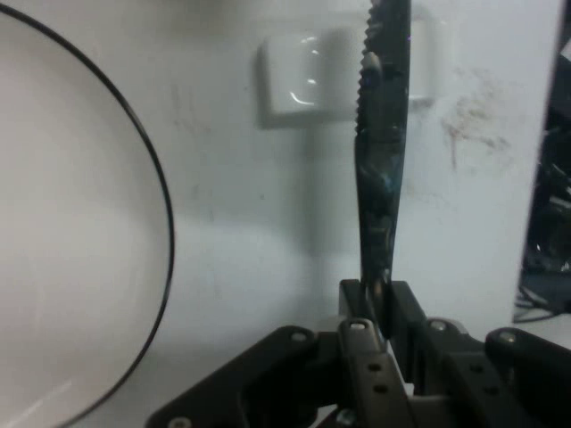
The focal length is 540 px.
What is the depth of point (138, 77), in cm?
23.0
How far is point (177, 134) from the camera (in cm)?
23.5
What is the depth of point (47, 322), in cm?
24.4
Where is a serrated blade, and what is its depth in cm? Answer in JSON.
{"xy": [384, 84], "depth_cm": 16.3}
